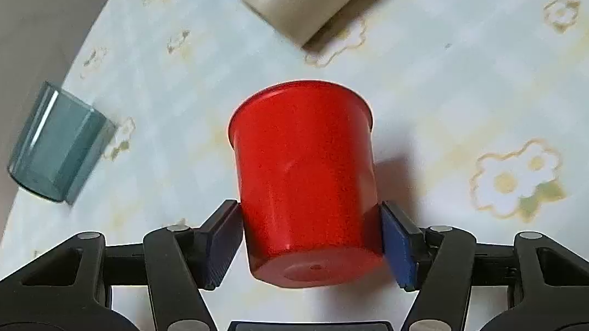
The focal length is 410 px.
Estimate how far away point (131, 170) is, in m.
0.287
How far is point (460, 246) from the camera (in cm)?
9.0
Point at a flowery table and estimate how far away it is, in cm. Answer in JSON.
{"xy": [467, 82], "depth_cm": 20.7}
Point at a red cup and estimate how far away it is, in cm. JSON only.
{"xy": [306, 180], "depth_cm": 12.4}
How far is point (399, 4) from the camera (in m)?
0.252
